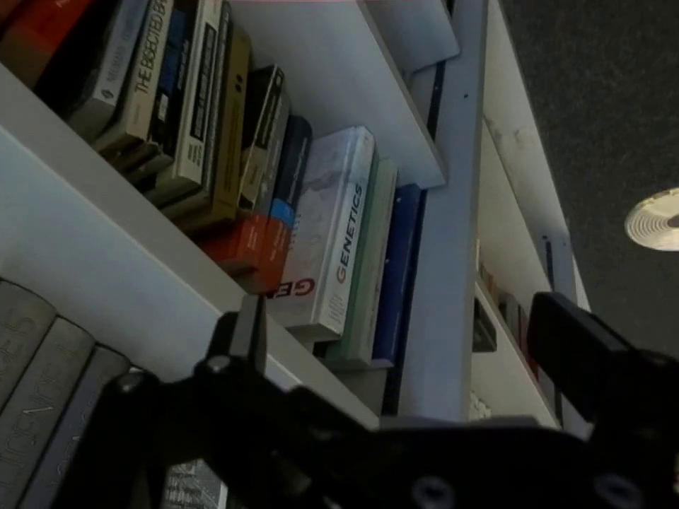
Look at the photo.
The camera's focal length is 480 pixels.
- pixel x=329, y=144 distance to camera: 0.638 m
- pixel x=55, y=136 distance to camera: 0.198 m
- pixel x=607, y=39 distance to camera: 1.311 m
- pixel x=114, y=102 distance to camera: 0.391 m
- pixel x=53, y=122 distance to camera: 0.199 m
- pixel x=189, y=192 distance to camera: 0.458 m
